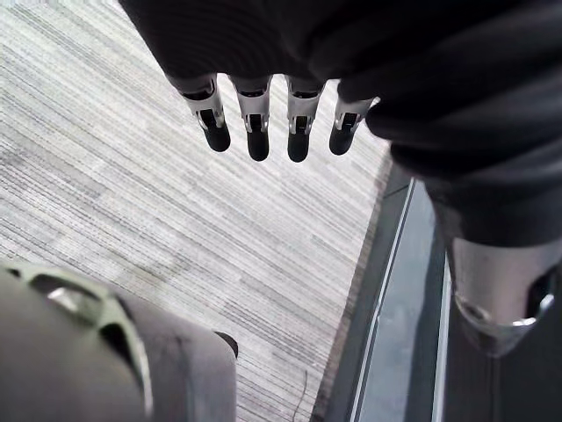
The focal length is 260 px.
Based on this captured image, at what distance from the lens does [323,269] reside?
2.090ft

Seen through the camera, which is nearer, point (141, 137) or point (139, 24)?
point (139, 24)

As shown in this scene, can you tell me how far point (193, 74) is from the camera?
0.284 ft

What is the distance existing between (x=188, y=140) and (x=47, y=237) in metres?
0.315

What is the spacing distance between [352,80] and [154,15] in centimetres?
5.1

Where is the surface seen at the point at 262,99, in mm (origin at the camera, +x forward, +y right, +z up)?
(135, -14, 60)

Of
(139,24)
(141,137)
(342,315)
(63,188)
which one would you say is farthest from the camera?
(342,315)

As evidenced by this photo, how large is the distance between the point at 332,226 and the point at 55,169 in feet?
1.909

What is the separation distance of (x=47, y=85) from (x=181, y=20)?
66.4cm

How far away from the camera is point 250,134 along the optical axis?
0.164m

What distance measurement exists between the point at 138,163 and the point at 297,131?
1.604 ft

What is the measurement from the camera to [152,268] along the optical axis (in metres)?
0.485

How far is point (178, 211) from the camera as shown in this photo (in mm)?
539

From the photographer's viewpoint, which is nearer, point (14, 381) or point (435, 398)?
point (14, 381)

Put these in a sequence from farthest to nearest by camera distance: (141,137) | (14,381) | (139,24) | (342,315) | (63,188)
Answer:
(342,315), (141,137), (63,188), (14,381), (139,24)

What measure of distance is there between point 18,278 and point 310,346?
511 millimetres

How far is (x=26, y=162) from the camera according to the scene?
1.505ft

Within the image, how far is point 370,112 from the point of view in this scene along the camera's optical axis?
0.072 meters

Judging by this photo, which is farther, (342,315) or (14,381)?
(342,315)

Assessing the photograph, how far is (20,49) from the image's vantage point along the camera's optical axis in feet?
1.683

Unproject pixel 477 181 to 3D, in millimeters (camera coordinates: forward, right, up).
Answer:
(60, 42, 8)

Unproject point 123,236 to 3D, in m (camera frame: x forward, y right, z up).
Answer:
(0.483, -0.299, -0.031)

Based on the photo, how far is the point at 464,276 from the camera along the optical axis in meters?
0.081
